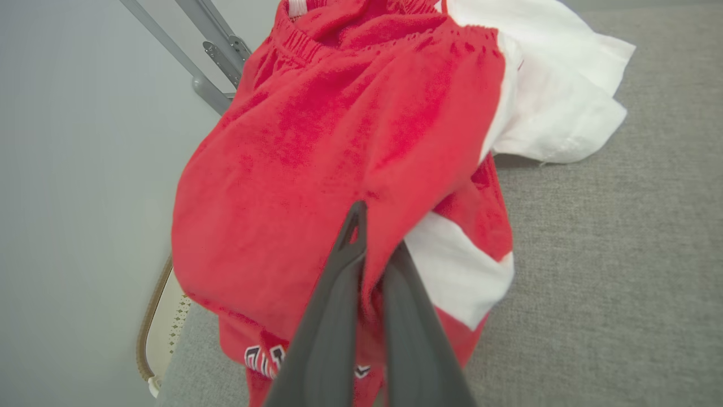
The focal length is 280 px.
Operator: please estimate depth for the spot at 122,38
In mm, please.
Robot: 382 millimeters
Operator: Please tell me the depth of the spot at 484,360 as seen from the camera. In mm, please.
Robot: 104 millimeters
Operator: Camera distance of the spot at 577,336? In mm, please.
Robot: 97 millimeters
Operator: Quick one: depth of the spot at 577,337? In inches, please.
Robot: 4 inches
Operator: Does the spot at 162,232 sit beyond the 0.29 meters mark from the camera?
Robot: yes
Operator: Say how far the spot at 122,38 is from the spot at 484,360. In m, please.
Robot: 0.57 meters
